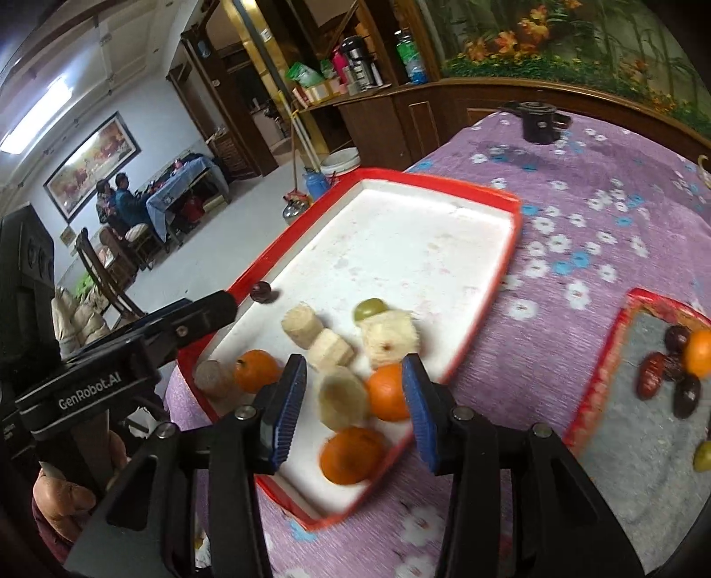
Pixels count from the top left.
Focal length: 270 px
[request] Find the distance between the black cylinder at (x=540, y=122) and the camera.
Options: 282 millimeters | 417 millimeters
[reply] 282 millimeters
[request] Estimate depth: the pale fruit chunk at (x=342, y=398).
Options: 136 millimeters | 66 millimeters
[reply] 136 millimeters
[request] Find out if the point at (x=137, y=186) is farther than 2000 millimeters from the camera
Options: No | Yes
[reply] Yes
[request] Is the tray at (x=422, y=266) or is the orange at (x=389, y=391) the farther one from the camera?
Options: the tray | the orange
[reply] the tray
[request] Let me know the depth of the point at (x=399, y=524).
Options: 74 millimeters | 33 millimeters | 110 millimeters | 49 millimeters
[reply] 110 millimeters
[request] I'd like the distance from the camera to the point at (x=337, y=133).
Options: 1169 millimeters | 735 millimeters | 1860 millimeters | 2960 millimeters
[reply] 1860 millimeters
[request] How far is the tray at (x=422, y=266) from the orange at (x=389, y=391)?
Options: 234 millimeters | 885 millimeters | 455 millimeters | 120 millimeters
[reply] 120 millimeters
